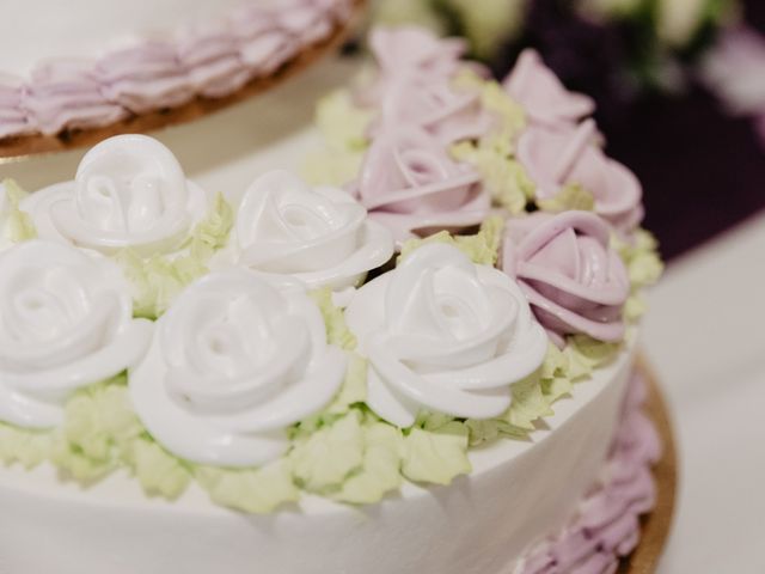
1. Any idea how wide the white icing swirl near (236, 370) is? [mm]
43 mm.
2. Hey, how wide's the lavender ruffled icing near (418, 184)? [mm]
33 mm.
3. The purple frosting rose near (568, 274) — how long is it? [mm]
37 mm.
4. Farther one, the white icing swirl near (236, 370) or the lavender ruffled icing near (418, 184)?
The lavender ruffled icing.
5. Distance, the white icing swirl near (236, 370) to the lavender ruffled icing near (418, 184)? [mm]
84 mm.
